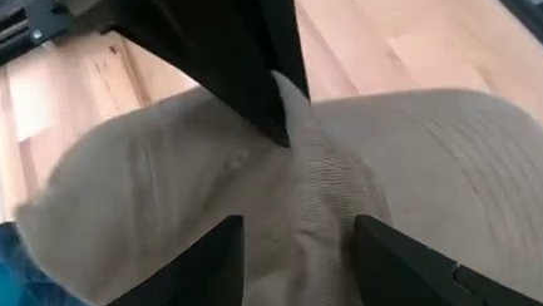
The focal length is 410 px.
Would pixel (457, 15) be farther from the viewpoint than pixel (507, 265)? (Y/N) Y
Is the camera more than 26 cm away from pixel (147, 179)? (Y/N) N
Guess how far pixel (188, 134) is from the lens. Roughly 13.7 cm
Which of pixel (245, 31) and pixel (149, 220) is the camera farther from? Pixel (149, 220)
